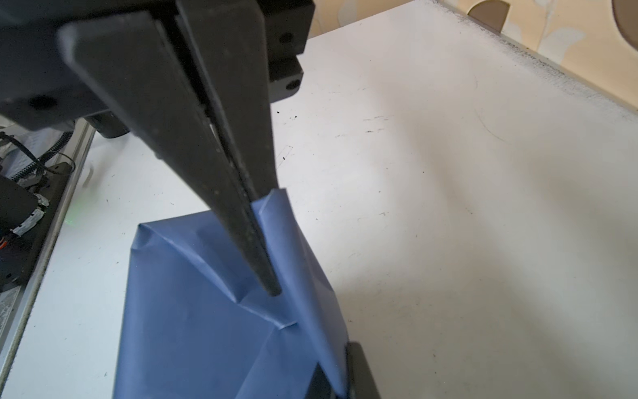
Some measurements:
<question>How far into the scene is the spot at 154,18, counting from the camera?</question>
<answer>6.9 cm</answer>
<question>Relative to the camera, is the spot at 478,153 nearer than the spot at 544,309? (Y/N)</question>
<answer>N</answer>
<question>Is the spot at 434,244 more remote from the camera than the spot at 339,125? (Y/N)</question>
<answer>N</answer>
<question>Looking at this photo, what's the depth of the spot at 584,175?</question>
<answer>25.6 cm</answer>
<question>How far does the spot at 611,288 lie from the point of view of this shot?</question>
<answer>19.6 cm</answer>
